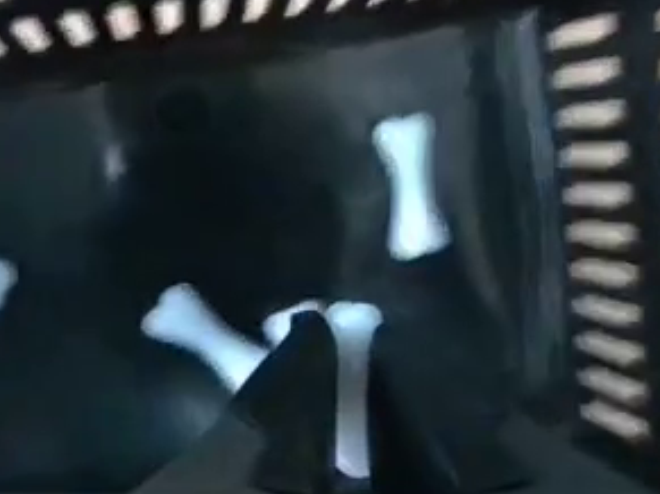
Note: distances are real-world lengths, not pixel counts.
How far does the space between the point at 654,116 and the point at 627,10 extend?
0.02 m

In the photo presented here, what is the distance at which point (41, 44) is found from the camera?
0.11 meters

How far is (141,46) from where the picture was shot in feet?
0.38

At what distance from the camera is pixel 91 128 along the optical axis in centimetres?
11.9

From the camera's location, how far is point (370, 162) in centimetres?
13.0

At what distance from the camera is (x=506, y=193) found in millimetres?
135

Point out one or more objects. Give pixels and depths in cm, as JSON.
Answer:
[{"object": "black slatted plastic basket", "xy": [645, 200], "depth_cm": 11.8}]

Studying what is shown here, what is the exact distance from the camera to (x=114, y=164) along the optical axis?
0.396ft

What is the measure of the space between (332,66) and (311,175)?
19mm

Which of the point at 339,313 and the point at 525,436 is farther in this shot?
the point at 339,313

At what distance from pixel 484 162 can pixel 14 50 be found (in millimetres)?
81

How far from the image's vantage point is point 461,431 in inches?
2.78

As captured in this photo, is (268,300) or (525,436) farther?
(268,300)

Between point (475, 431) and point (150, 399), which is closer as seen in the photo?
point (475, 431)

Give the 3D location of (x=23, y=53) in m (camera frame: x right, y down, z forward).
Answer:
(-0.047, -0.030, 0.109)

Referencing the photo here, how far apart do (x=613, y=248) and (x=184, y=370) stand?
7.5 centimetres

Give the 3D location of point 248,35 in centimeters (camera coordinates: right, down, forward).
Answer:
(-1.4, -3.5, 12.0)

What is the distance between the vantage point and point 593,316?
0.13 meters
